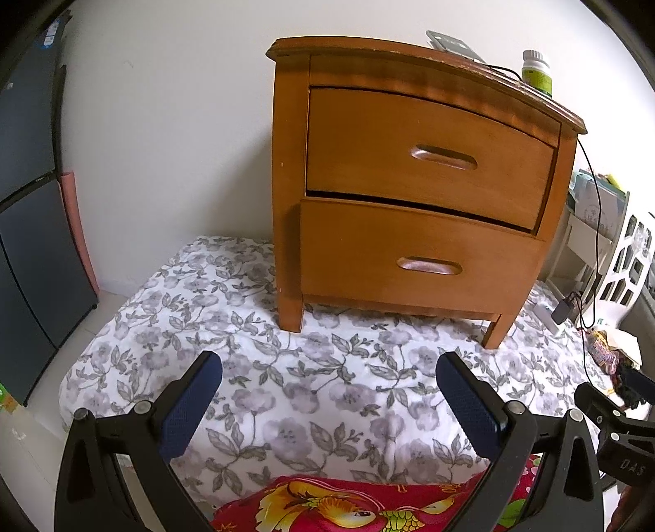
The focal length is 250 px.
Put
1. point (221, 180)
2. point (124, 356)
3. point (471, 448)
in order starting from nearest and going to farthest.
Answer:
point (471, 448) → point (124, 356) → point (221, 180)

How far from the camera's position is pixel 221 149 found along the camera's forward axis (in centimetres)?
68.8

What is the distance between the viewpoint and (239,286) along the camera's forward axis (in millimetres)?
586

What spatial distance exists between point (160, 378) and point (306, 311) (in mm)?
326

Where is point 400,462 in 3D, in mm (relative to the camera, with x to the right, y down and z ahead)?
(102, 270, 261)

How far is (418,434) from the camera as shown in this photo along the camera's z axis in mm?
299

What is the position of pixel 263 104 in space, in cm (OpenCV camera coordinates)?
(-18.3, -47.0, 60.7)

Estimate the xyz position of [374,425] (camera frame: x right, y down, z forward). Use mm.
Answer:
(70, 234, 315)

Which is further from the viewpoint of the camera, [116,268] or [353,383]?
[116,268]

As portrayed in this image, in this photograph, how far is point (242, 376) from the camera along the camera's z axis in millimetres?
378

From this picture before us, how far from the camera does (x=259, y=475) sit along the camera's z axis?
0.783 ft

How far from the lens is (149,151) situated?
2.310ft

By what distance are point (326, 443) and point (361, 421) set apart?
6.3cm

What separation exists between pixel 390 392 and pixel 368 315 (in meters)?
0.190

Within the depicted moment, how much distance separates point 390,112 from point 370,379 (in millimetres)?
404

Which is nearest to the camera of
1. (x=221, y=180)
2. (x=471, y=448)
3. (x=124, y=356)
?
(x=471, y=448)

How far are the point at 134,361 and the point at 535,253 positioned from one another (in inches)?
29.11

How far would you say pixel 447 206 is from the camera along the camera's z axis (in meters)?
0.329

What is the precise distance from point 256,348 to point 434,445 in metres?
0.344

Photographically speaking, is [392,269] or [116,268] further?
[116,268]

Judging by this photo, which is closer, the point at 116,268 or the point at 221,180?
the point at 221,180

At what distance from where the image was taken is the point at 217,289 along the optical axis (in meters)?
0.571

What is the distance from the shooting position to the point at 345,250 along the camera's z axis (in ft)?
1.123
